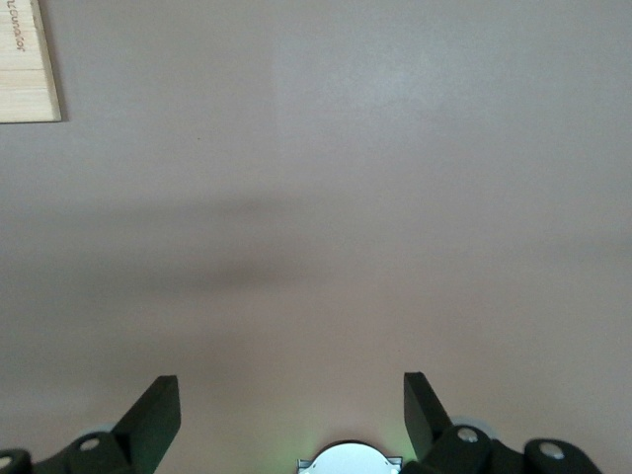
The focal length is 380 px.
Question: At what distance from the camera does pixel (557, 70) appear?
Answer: 0.506m

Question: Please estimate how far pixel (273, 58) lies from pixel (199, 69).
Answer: 0.099m

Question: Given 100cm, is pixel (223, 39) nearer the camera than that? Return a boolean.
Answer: true

